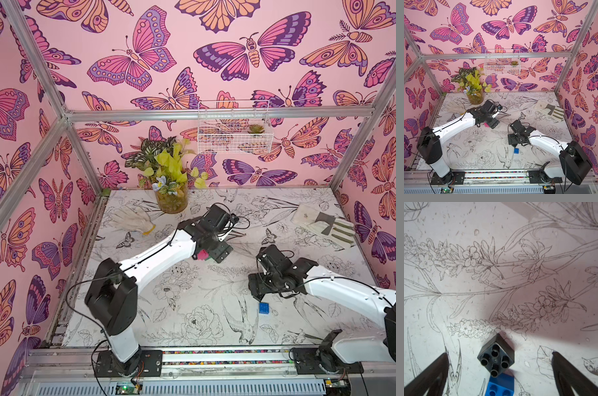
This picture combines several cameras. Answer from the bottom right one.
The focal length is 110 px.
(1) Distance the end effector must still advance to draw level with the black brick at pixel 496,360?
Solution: 1.9cm
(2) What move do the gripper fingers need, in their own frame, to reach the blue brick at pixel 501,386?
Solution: right 0.1cm / down 5.9cm / forward 0.8cm
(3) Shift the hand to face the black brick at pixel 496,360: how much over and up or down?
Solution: left 0.5cm / down 2.8cm
